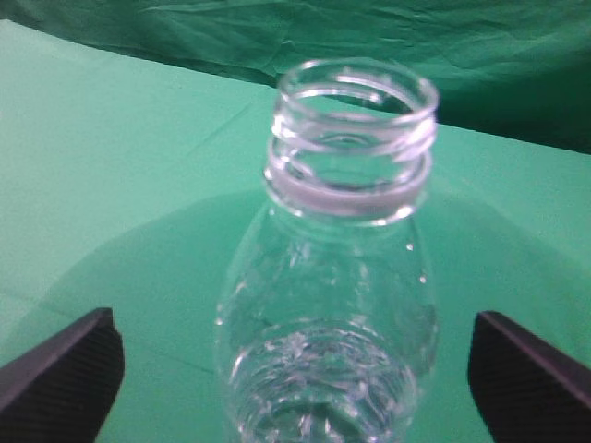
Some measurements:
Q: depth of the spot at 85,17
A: 0.637 m
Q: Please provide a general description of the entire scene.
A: A clear, colourless bottle with an open, ridged neck stands against a smooth green surface. Two blurred, dark gripper tips are visible at the left and right edges of the image. A darker green area extends across the top of the view.
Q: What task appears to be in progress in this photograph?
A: The gripper appears to be approaching a clear bottle, possibly to grasp it.
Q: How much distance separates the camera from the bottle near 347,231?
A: 0.328 m
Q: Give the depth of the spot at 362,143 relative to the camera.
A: 0.433 m
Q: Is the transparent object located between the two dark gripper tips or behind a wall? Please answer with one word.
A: Between.
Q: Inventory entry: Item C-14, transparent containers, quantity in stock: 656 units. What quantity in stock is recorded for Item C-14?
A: The recorded quantity in stock for Item C-14 is 656 units.
